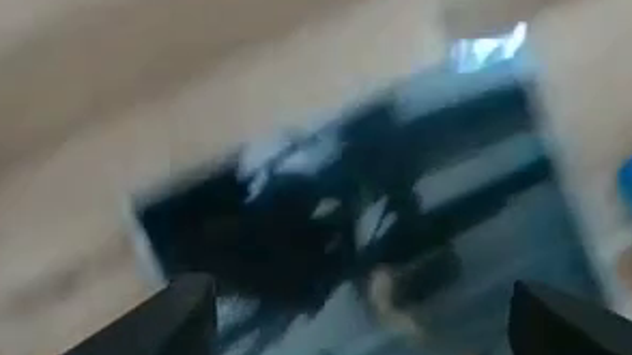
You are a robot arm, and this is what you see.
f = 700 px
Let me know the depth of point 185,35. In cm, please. 23.5 cm
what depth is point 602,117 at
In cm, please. 26.1 cm
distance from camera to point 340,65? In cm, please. 24.4 cm
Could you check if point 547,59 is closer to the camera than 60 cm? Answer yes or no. Yes
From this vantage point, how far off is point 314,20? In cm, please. 24.2 cm
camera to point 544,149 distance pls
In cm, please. 25.8 cm
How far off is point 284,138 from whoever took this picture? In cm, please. 24.2 cm
